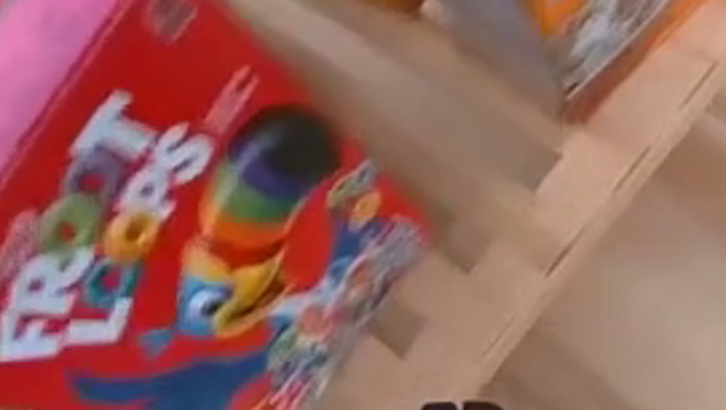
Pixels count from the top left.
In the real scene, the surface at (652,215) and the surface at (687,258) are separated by 2.5 centimetres, point to point.
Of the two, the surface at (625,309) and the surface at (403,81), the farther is the surface at (625,309).
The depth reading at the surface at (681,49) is 22.2 centimetres.
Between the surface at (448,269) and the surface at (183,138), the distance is 9.9 centimetres.
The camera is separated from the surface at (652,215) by 38.0 centimetres.
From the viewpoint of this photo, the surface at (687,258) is 36.8 centimetres away.
